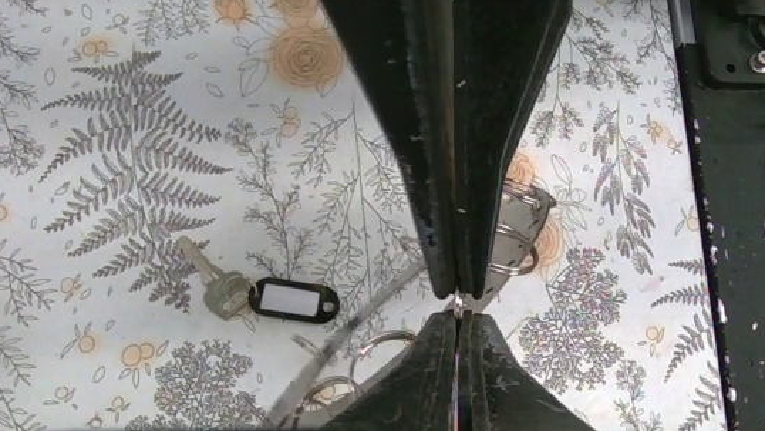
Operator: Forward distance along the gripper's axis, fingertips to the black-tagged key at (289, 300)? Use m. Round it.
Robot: Roughly 0.11 meters.
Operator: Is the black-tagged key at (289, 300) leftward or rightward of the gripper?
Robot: Left.
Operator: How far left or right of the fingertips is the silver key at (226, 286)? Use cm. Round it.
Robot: Left by 13 centimeters.
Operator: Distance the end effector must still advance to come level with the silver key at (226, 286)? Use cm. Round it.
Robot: Roughly 12 centimeters.
